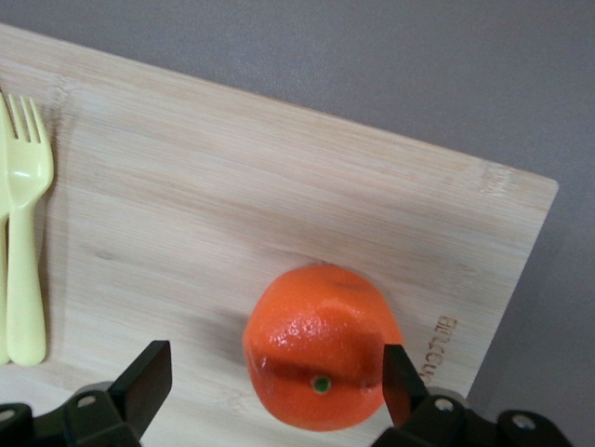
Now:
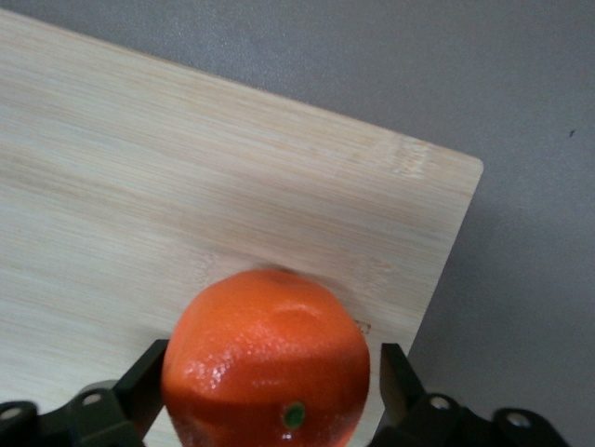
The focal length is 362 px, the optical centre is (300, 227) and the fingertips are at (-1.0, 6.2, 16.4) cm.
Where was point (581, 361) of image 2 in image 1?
out of view
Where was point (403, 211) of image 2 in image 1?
[487, 224]
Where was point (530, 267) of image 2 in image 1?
out of view
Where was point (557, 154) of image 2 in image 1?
out of view
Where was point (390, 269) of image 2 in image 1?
[475, 273]
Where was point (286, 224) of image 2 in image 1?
[387, 235]
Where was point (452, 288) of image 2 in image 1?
[527, 290]
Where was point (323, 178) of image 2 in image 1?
[420, 197]
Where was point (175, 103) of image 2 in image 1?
[300, 138]
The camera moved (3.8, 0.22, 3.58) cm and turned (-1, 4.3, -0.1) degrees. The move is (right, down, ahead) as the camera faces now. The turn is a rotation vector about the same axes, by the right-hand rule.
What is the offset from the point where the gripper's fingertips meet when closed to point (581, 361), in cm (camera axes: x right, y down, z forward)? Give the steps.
In image 1: out of view, so can't triangulate
Estimated depth ≈ 18.6 cm
Right of the camera ≈ 14.6 cm
Down from the camera ≈ 7.0 cm
From the fingertips = (right, down, depth) - fingertips = (14.6, 7.0, 18.6) - (-1.0, 6.2, 16.4) = (15.6, 0.8, 2.2) cm
Is that point where the fingertips would close? no
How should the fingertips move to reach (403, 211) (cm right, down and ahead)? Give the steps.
In image 1: (487, 224)
Lens distortion: small
Without the rotation = (487, 224) rotated by (1, -4.3, 0.1) degrees = (454, 218)
Parallax in x = 454 - 403 = 51 px
Pixels from centre = 454 - 300 = 154 px
Depth = (focal length · move right - pixels from centre · move ahead) / parallax = (362 · 3.8 - 154 · 3.58) / 51 = (1375.6 - 551.32) / 51 = 824.28 / 51 = 16.2 cm
Right of the camera = (x - centre x) · depth / focal length = (403 - 300) · 16.2 / 362 = 4.6 cm
Down from the camera = (y - centre y) · depth / focal length = (211 - 227) · 16.2 / 362 = -0.7 cm
From the fingertips = (right, down, depth) - fingertips = (4.6, -0.7, 16.2) - (-1.0, 6.2, 16.4) = (5.6, -6.9, -0.2) cm
Is that point where the fingertips would close? no
